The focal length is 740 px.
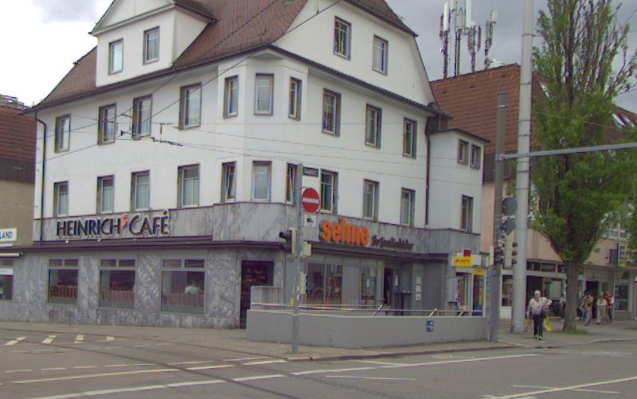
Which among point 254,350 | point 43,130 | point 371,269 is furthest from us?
point 43,130

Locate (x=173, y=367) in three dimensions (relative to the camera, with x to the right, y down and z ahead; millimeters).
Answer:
(-2377, 2653, 11884)

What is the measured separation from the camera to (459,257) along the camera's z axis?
36044 millimetres

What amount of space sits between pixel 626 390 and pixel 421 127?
25.3 meters

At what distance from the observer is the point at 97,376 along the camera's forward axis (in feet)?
34.4

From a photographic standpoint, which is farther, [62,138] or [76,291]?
[62,138]

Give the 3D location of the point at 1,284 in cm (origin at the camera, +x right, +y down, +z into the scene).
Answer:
(-1773, 442, 3916)

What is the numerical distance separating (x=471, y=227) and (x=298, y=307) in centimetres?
1869

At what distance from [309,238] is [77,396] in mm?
19458

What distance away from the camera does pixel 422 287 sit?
34926 mm

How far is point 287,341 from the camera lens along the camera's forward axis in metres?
17.3

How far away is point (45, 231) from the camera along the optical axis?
3335 centimetres

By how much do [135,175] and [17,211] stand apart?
48.9 ft

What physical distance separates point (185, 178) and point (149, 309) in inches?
204

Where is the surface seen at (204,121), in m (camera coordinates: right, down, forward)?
(-4.27, -2.82, 27.89)

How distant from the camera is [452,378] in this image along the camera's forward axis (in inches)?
470

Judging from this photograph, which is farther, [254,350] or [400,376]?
[254,350]

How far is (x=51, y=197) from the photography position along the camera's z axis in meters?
33.4

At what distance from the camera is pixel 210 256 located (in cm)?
2685

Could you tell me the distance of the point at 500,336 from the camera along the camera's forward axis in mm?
23926

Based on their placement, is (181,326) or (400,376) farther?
(181,326)

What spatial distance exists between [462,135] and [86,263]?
18.1 metres

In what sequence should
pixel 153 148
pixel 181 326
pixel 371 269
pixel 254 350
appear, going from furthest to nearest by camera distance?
1. pixel 371 269
2. pixel 153 148
3. pixel 181 326
4. pixel 254 350
